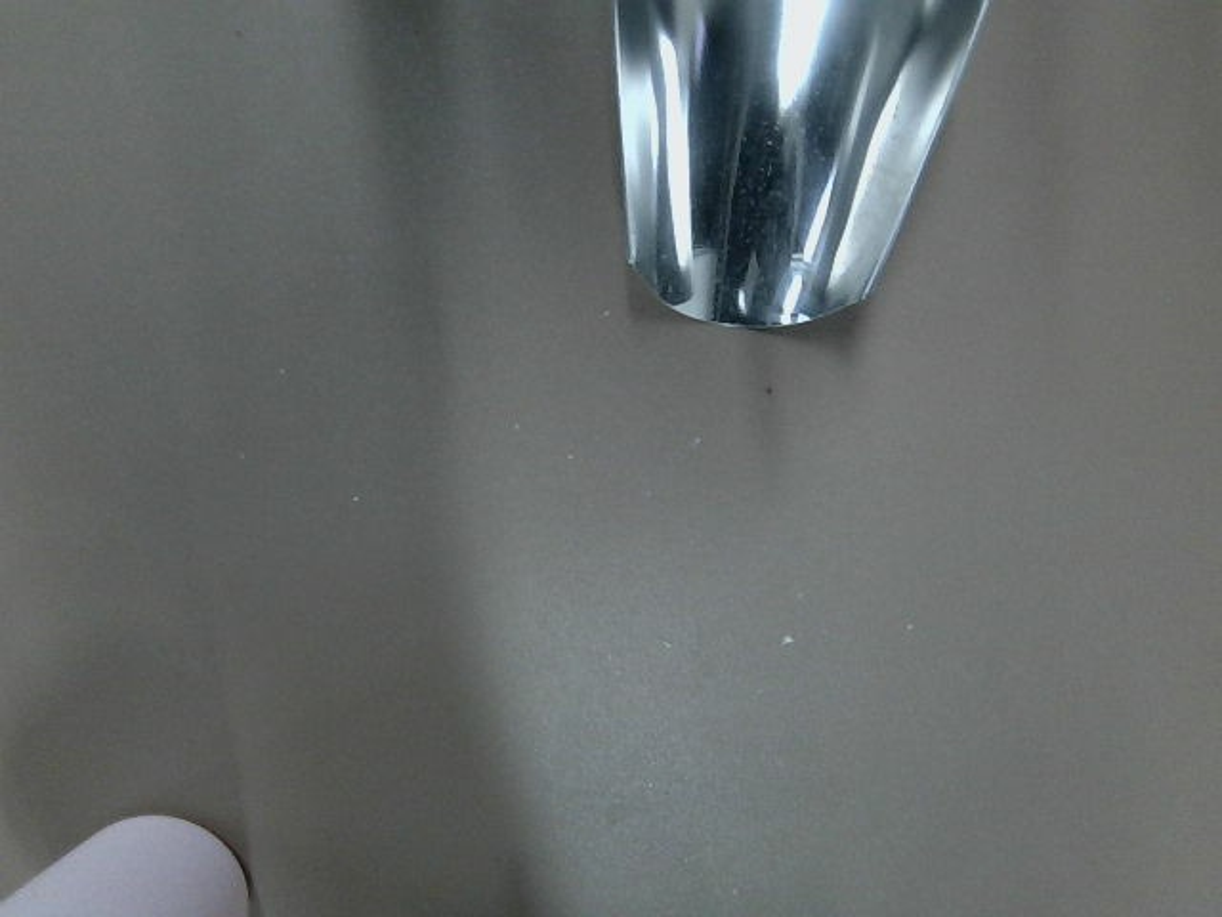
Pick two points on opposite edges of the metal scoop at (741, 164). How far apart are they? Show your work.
True size ≈ 8.4 cm
Edge pixels: (621, 164), (925, 164)
Apparent size = 925 - 621 = 304 px
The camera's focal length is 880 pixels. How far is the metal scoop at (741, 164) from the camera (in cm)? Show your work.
Depth = focal length × true size / apparent size = 880 × 8.4 / 304 = 24.3 cm
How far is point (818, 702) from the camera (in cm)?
28.8
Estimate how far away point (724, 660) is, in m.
0.285
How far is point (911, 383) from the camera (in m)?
0.276
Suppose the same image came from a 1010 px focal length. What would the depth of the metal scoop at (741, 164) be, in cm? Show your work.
Depth = focal length × true size / apparent size = 1010 × 8.4 / 304 = 27.9 cm
